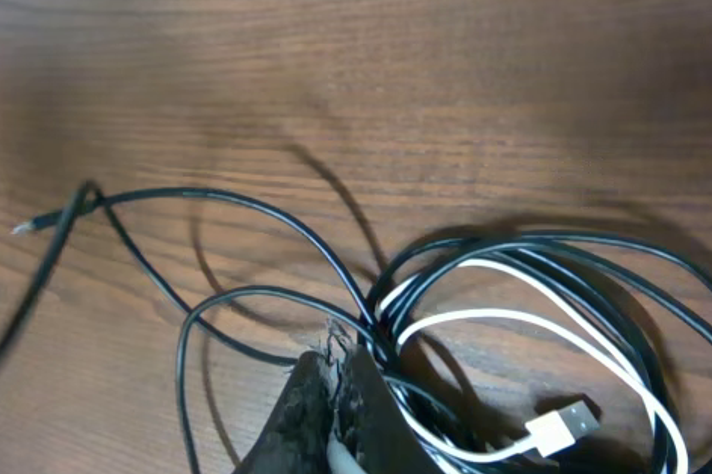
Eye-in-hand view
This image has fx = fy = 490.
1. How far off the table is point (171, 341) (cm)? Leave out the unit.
0
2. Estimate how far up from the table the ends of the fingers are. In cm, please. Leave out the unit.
15
